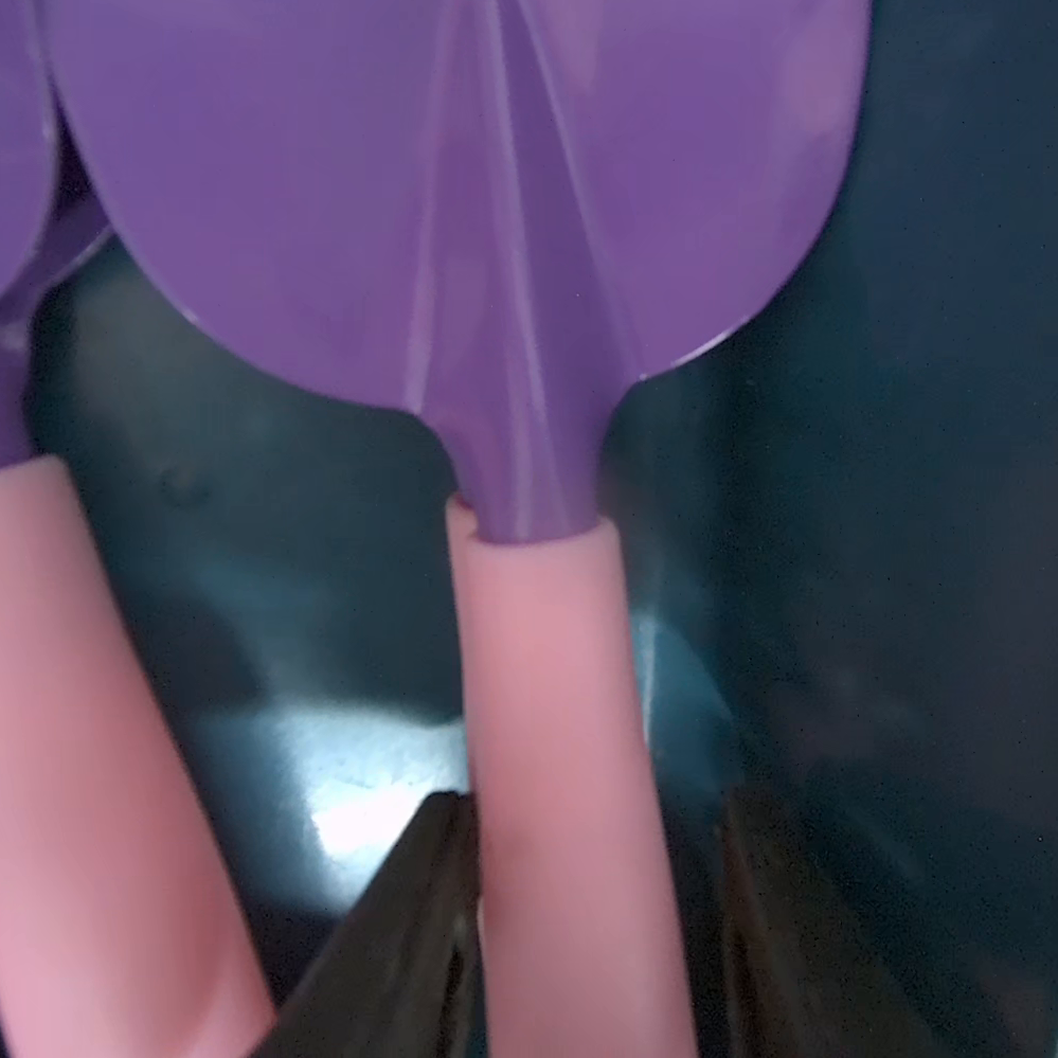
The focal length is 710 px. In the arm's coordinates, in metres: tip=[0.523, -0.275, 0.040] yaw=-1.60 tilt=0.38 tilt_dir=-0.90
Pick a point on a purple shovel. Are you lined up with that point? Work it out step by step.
Purple shovel: at (458, 45)
Going straight down, the gripper lands at: (599, 827)
Error right in the picture ≈ -0.015 m
Error up in the picture ≈ 0.088 m
Picture right, in the arm's axes = (cos(yaw), sin(yaw)) = (cos(-1.60), sin(-1.60)) = (-0.029, -1.000)
Picture up, in the arm's axes = (-sin(yaw), cos(yaw)) = (1.000, -0.029)
Move = error right · picture right + error up · picture up = -0.015 · (-0.029, -1.000) + 0.088 · (1.000, -0.029) = (0.088, 0.012) m
Goal = tip + move = (0.523, -0.275) + (0.088, 0.012) = (0.611, -0.263) m
Length of the move = √(0.088² + 0.012²) = 0.089 m
Lined up (within 0.02 m)? 0.089 ≥ 0.02, so no
